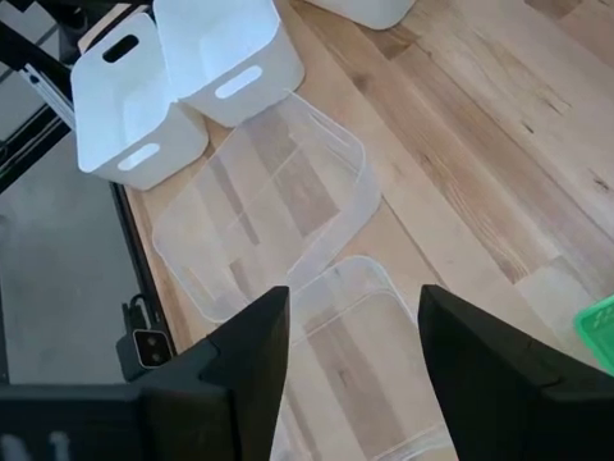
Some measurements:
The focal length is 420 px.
Compare the depth of point (24, 223) and point (514, 197). Which is farther?
point (24, 223)
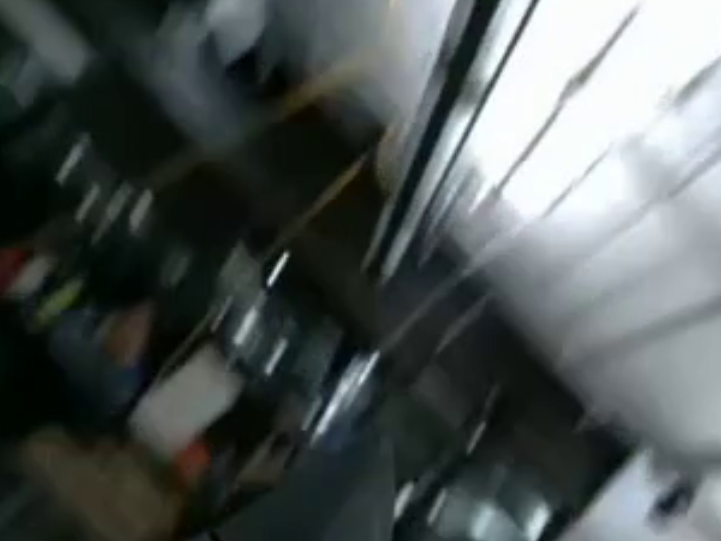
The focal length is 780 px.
Compare the depth of point (695, 94) and point (121, 32). Which is farther?
point (121, 32)
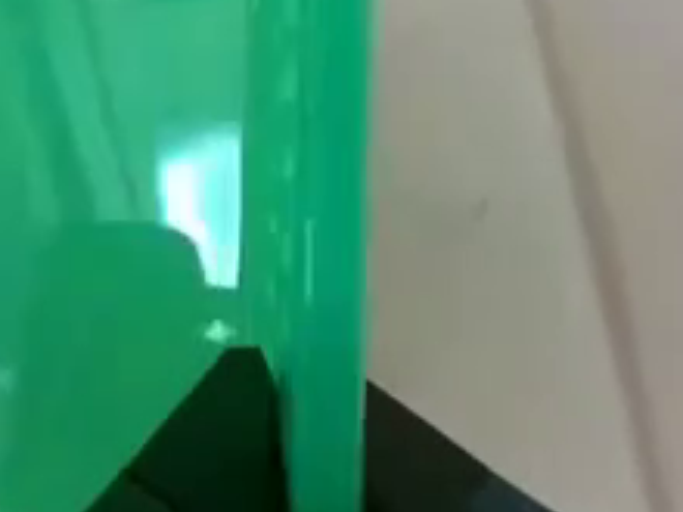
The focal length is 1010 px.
Compare the depth of point (324, 243) and point (402, 327). Which is farther?
point (402, 327)
